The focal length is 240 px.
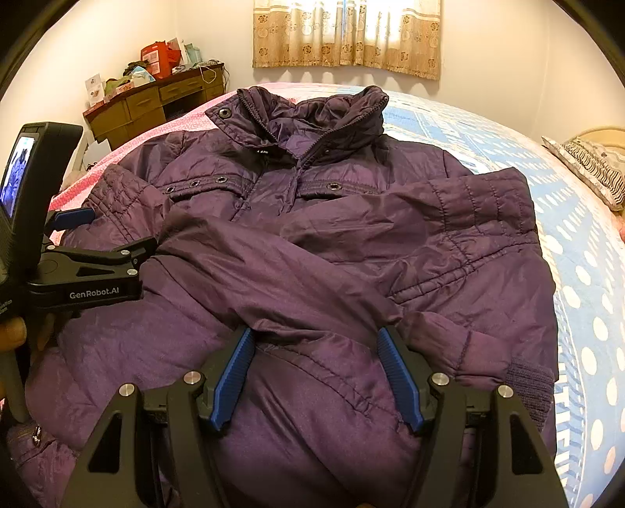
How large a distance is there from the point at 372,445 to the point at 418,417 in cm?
2.0

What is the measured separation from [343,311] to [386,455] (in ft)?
0.224

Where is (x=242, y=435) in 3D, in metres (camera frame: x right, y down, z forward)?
(-0.026, 0.058, 0.070)

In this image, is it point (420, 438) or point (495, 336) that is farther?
point (495, 336)

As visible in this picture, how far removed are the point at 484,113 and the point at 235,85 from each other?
2.027 meters

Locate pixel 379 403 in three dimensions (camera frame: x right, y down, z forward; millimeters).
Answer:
(25, 51, 82)

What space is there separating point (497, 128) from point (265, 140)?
0.914 metres

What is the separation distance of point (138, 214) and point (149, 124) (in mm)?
1464

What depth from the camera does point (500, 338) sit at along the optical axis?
0.307ft

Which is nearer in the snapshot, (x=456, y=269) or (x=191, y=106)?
(x=456, y=269)

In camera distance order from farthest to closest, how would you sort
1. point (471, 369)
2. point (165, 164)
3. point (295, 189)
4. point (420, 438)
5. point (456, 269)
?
point (165, 164)
point (295, 189)
point (456, 269)
point (471, 369)
point (420, 438)

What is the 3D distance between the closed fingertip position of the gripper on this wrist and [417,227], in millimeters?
88

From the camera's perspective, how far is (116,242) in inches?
6.52

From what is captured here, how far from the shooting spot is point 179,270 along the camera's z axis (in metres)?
0.132

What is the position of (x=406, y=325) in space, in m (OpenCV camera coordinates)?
(0.044, 0.026, 0.111)

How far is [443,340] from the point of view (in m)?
0.095

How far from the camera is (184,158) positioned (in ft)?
0.762

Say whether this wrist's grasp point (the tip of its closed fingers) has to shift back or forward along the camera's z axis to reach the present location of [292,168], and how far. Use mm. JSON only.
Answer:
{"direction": "forward", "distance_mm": 84}

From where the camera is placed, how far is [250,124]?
0.214 m

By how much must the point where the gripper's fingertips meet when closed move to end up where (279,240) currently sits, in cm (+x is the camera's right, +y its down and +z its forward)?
(-2.1, -5.4, 0.4)

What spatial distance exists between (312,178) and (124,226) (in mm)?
185

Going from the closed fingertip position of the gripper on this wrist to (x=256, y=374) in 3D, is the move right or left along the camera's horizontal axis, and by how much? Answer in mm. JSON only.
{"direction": "left", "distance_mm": 26}

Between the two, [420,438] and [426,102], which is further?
[426,102]

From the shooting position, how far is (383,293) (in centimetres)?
12.2

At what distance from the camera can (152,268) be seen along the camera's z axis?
0.135 m

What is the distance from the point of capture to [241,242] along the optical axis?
0.434 feet

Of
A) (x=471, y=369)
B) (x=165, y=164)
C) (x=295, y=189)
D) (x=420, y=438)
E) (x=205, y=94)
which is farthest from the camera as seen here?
(x=205, y=94)
